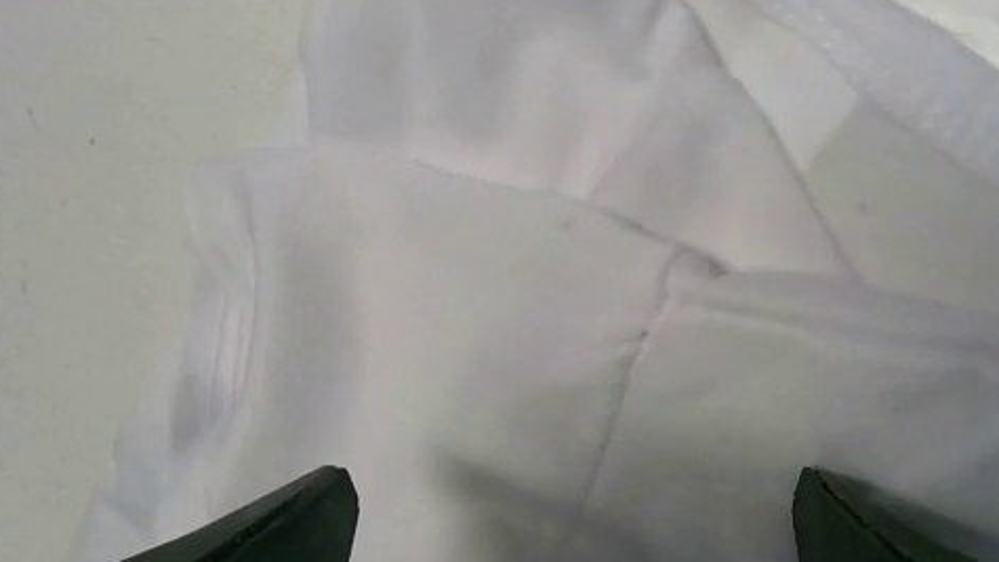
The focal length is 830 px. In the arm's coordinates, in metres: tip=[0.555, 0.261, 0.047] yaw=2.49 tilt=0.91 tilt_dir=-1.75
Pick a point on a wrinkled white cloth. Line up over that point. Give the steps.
Wrinkled white cloth: at (566, 403)
Where the gripper would land: (635, 464)
Gap right in the picture ≈ -0.015 m
Gap up in the picture ≈ 0.012 m
Picture right, in the arm's axes = (cos(yaw), sin(yaw)) = (cos(2.49), sin(2.49)) = (-0.795, 0.606)
Picture up, in the arm's axes = (-sin(yaw), cos(yaw)) = (-0.606, -0.795)
Move = gap right × picture right + gap up × picture up = -0.015 × (-0.795, 0.606) + 0.012 × (-0.606, -0.795) = (0.005, -0.019) m
Target = tip + move = (0.555, 0.261) + (0.005, -0.019) = (0.560, 0.242) m
Length of the move = √(0.005² + (-0.019)²) = 0.01965 m
Lined up already (within 0.02 m)? 0.01965 < 0.02, so yes
